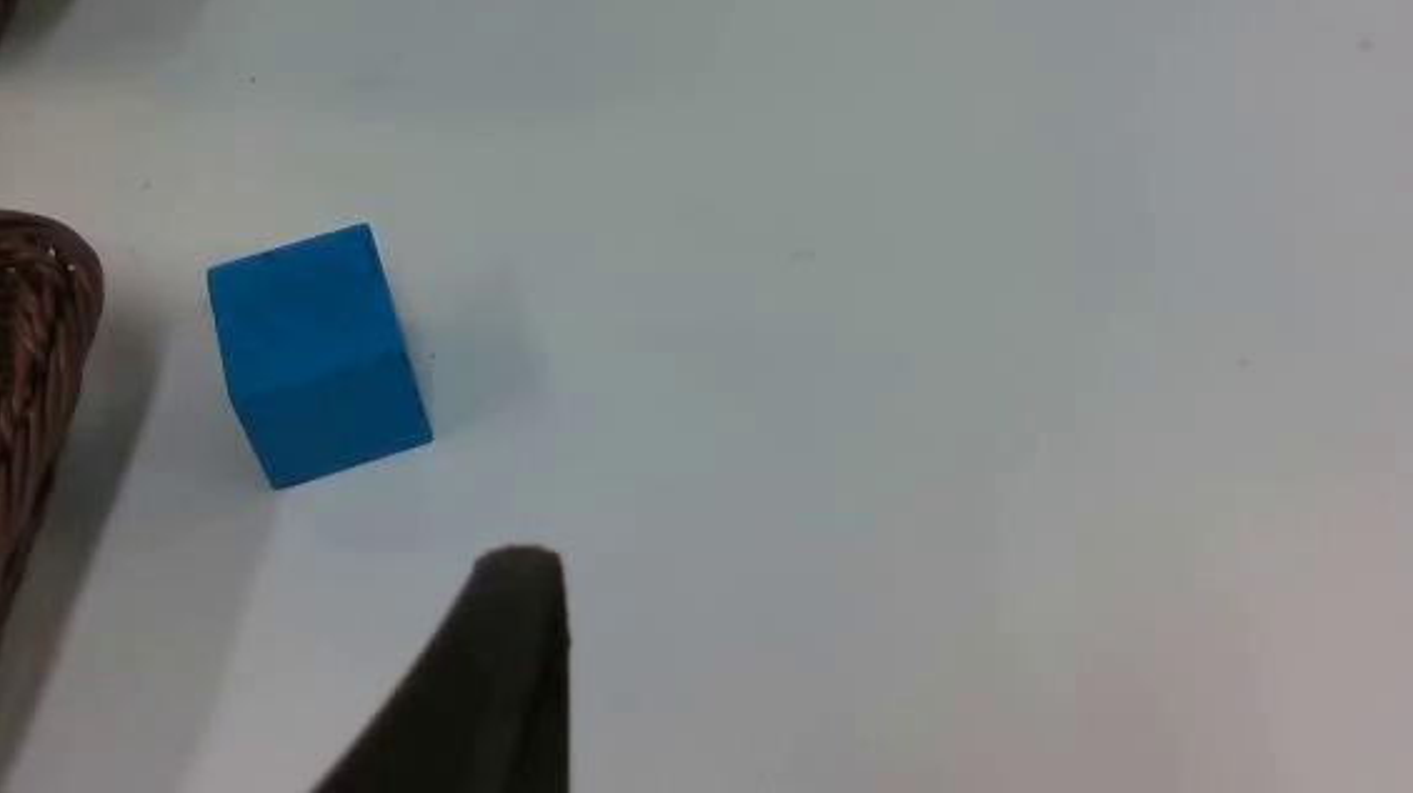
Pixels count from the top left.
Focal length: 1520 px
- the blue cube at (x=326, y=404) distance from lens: 17 in.
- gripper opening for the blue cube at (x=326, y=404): 2 in.
